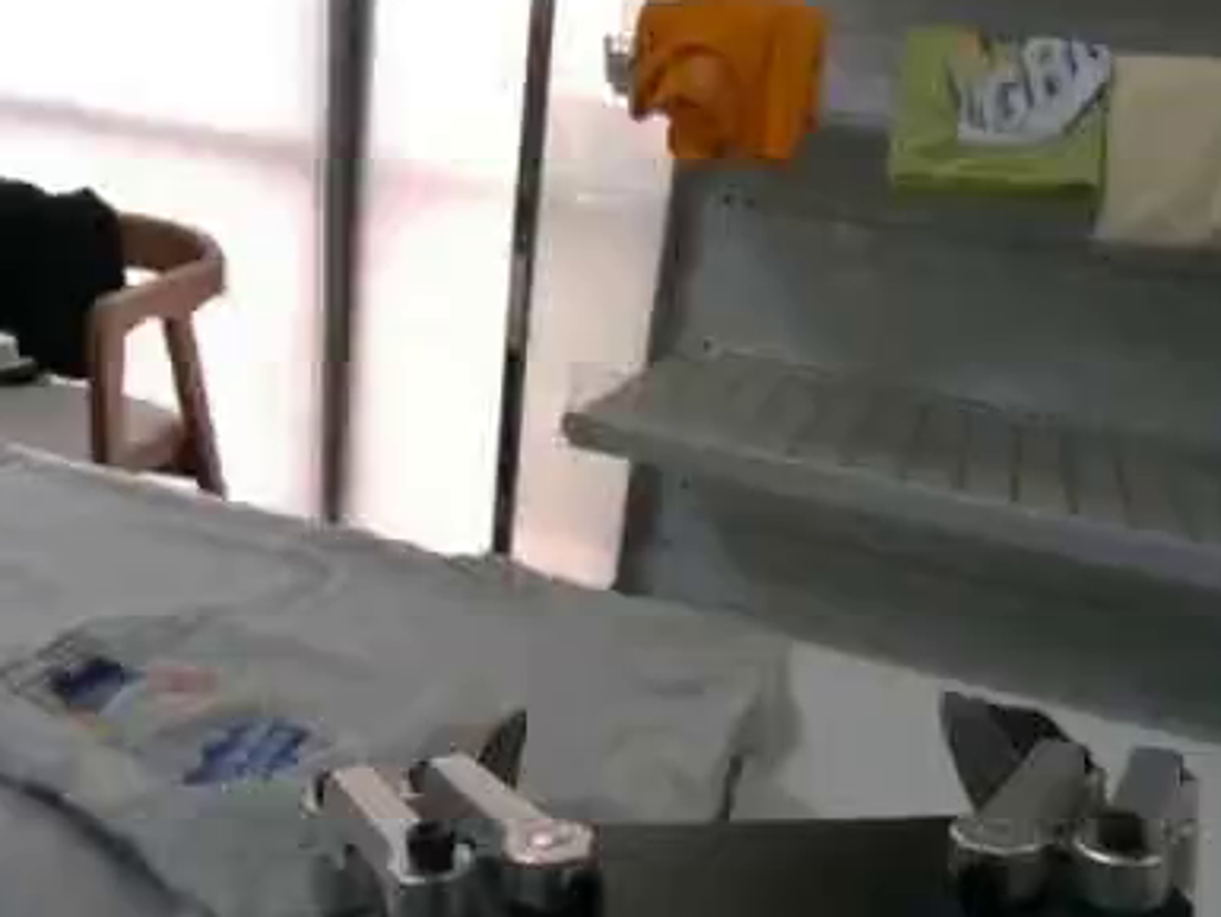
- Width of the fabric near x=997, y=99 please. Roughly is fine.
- Around 130 mm
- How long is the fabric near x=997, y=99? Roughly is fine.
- Around 182 mm
